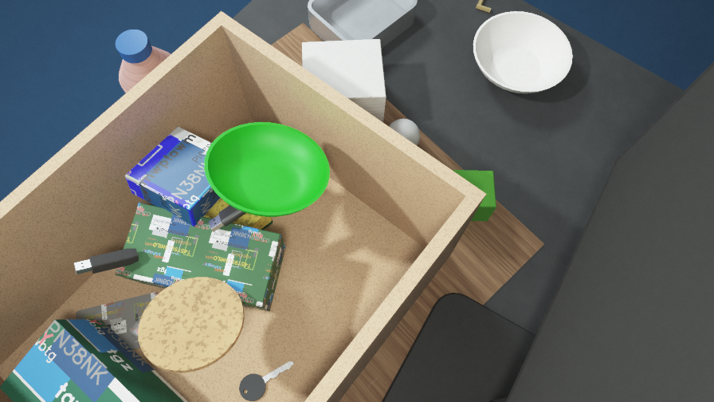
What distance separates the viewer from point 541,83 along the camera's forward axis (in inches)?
26.47

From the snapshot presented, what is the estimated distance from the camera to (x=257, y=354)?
548 millimetres

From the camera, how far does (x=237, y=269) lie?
47.5 centimetres

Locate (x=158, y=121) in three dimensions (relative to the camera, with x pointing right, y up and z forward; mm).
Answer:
(-189, 76, 512)

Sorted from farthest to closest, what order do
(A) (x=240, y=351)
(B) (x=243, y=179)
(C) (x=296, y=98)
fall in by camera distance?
1. (A) (x=240, y=351)
2. (C) (x=296, y=98)
3. (B) (x=243, y=179)

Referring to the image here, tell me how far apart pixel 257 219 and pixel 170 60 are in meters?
0.180

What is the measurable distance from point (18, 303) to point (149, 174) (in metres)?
0.182

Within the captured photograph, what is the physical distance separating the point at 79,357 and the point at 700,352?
1.521ft

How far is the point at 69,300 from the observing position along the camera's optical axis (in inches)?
22.31

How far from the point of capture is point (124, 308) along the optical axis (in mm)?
563

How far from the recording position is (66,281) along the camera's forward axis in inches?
21.52

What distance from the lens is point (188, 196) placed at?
18.41 inches

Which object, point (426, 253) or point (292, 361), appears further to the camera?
point (292, 361)

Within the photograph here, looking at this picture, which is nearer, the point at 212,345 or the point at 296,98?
the point at 212,345

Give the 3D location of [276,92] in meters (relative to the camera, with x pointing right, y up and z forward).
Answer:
(-0.080, 0.109, 0.535)

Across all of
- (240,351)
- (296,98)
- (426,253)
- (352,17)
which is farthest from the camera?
(352,17)

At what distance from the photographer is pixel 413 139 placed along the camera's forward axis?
0.613 meters

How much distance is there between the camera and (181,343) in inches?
16.79

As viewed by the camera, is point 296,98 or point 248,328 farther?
point 248,328

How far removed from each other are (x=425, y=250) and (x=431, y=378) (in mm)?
182

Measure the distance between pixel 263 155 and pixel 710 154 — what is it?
0.353 metres

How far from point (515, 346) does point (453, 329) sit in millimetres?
65

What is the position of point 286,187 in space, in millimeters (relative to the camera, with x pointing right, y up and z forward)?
(-64, 13, 488)
